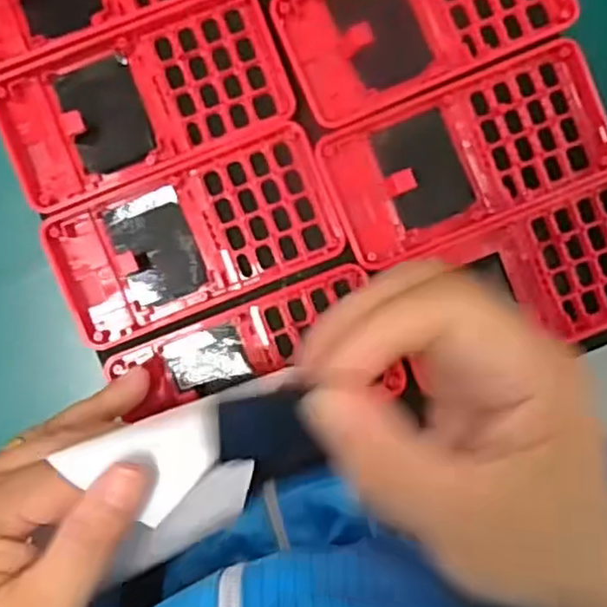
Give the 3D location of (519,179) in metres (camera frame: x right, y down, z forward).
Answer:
(0.097, -0.056, 0.307)

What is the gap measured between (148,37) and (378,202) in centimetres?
12.4

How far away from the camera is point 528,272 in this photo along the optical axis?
307mm

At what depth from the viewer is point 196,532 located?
0.283 m

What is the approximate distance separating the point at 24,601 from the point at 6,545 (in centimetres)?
1.8

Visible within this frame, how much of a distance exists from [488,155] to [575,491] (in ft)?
0.540

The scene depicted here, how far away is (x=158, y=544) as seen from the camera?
0.278m

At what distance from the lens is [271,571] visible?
8.55 inches

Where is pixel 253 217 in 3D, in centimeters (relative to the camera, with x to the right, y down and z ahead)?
(-2.2, -3.9, 30.5)

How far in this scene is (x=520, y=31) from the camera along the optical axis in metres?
0.307

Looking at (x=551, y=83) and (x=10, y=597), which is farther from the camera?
(x=551, y=83)

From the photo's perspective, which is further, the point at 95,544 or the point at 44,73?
the point at 44,73

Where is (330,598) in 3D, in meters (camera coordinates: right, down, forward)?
(0.008, 0.090, 0.206)

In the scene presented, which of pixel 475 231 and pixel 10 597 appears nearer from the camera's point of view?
pixel 10 597

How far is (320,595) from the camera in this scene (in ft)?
0.680

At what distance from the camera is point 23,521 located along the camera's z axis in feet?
0.737

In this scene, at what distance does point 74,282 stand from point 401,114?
0.163 m

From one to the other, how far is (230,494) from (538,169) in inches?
7.72

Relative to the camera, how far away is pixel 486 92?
30.5 cm

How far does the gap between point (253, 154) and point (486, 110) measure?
10.6 centimetres

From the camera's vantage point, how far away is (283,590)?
209 mm
